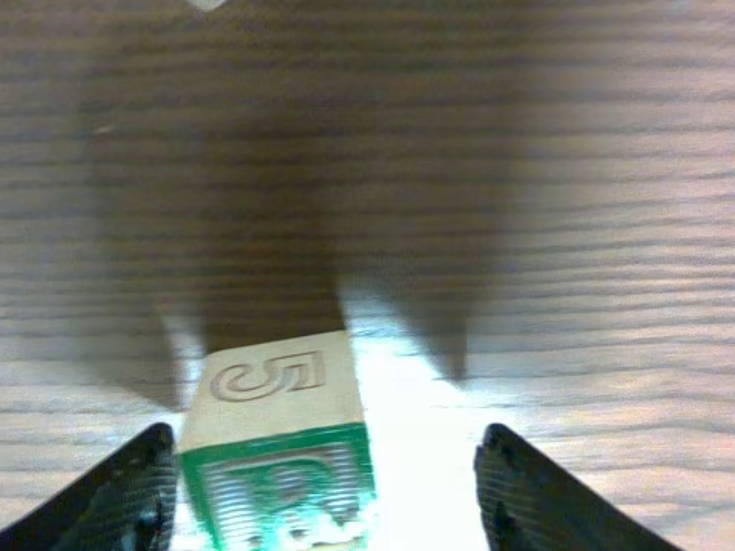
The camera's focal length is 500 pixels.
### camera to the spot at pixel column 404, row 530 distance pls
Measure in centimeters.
12.3 cm

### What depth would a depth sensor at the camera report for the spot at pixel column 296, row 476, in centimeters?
7.1 cm

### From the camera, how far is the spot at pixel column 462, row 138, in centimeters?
9.2 cm

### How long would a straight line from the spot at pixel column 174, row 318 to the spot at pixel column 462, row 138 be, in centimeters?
6.5 cm

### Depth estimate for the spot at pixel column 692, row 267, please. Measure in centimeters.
10.9 cm

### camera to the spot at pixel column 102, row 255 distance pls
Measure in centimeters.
9.0 cm

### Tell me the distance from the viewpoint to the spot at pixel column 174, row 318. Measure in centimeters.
9.6 cm

